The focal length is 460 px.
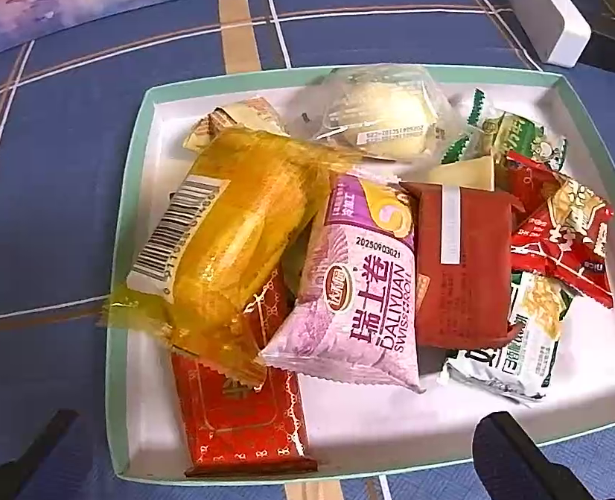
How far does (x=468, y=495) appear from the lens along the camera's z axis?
7.40 inches

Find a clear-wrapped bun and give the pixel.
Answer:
(380,112)

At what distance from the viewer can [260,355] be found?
0.540 ft

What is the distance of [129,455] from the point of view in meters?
0.19

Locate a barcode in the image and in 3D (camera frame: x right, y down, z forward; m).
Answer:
(178,239), at (-0.046, -0.004, 0.161)

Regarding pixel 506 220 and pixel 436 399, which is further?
pixel 436 399

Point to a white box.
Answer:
(548,11)

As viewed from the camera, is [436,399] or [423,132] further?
[423,132]

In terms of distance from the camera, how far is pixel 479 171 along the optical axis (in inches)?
8.85

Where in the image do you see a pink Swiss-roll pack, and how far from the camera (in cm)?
[365,294], 17.1 cm

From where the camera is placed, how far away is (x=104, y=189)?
272mm

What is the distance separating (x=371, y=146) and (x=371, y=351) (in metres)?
0.12

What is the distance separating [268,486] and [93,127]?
266 mm

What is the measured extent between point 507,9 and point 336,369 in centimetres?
38.4

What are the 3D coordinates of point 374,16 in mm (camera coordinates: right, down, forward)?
(59, -198, 351)

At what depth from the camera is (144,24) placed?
1.172 ft

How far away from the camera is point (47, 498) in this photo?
0.07 m

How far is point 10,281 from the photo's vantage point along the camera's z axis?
0.24m

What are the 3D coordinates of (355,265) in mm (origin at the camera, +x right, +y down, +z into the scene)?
(19, 6, 175)

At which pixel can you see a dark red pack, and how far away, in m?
[466,264], 0.184 m

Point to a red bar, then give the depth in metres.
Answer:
[239,413], 0.189 metres

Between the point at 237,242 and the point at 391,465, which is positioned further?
the point at 391,465

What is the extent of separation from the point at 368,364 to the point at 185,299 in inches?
2.84
